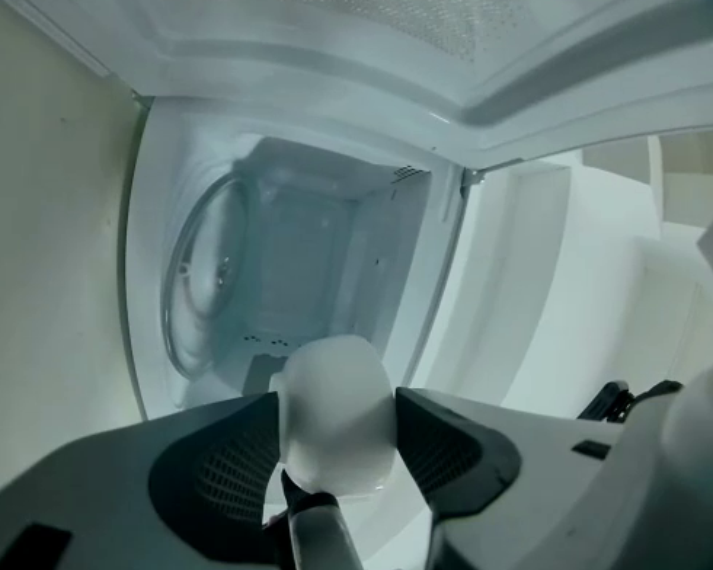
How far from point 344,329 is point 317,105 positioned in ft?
1.074

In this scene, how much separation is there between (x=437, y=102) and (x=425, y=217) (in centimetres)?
7.7

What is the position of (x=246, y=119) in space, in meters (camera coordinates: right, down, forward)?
(-0.067, -0.103, 0.107)

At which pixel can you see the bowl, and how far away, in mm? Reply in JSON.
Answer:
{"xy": [336, 412], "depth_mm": 84}

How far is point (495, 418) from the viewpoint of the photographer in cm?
5.8

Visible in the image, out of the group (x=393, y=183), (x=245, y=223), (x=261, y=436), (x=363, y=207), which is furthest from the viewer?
(x=363, y=207)

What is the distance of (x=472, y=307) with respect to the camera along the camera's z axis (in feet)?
1.891

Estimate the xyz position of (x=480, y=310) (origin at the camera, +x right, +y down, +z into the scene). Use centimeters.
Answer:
(35.8, 7.4, 58.9)

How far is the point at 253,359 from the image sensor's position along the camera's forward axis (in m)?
0.316

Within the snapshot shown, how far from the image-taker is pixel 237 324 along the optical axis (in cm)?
36.4

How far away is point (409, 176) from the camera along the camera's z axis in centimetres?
16.3

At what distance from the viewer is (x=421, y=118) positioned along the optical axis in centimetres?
9.3

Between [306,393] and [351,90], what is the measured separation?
13.9 cm

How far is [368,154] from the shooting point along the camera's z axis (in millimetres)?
139

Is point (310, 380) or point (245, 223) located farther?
point (245, 223)

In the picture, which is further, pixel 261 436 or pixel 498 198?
pixel 498 198

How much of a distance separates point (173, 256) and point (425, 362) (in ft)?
0.706

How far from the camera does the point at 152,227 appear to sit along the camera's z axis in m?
0.107
